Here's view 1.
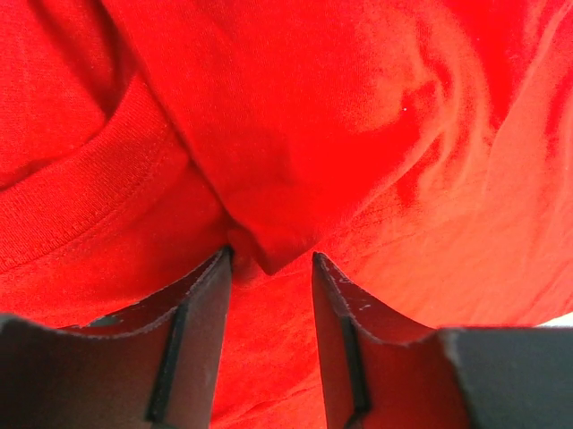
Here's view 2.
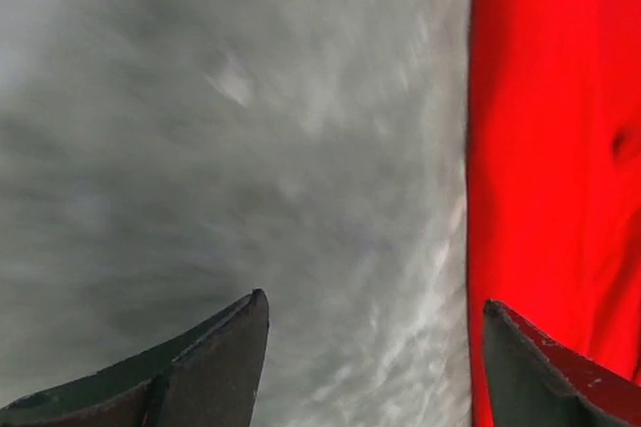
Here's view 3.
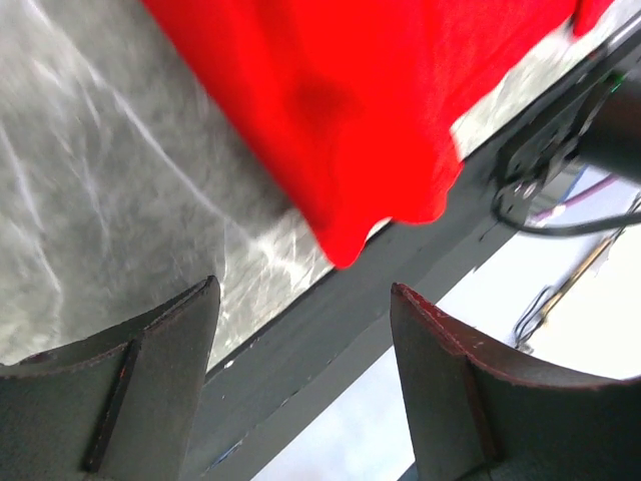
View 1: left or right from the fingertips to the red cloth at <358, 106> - right
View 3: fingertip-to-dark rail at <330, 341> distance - 9.2 cm
